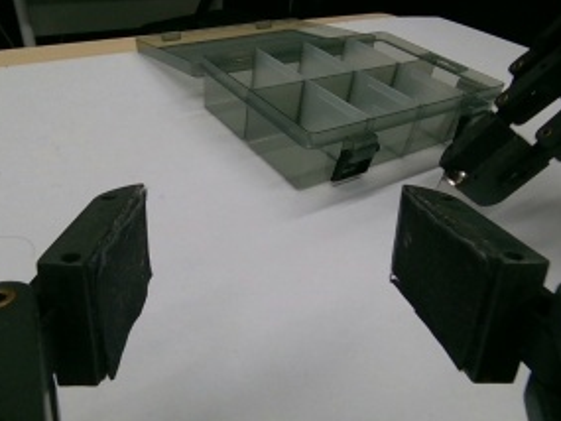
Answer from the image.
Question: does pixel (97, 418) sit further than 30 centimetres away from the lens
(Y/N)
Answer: N

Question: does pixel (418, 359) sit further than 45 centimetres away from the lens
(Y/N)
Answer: N

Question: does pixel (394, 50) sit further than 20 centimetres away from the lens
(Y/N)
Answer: Y

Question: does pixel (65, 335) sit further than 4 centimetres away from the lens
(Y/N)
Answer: Y

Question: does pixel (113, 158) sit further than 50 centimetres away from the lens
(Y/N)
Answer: N

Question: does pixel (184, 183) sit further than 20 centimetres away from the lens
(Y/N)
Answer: Y

